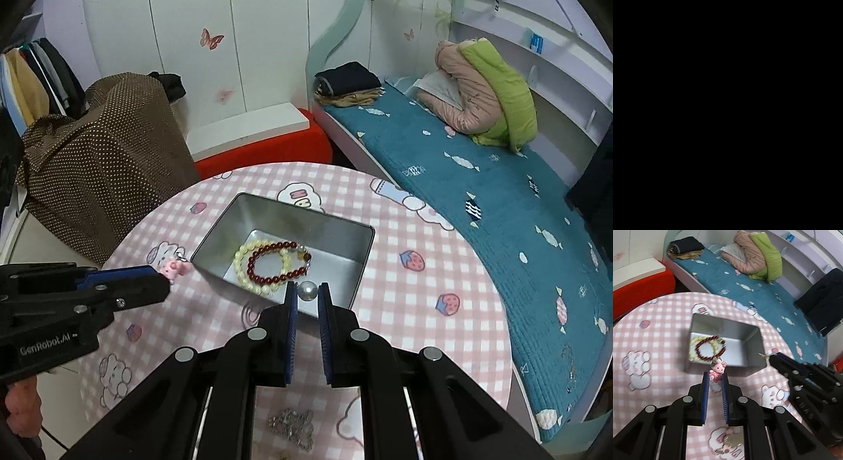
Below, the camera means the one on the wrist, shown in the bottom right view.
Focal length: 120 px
> Quick one: depth of the metal clasp located at (719, 358)? A rough figure will do.
13 centimetres
> What's the distance to the surface at (680, 343) from the camera position? A rough figure will do.
24 centimetres
> Which object, the surface at (790, 276) or the surface at (742, 374), has more distance to the camera?
the surface at (790, 276)
> The surface at (742, 270) or the surface at (628, 283): which one is farther away from the camera?
the surface at (742, 270)
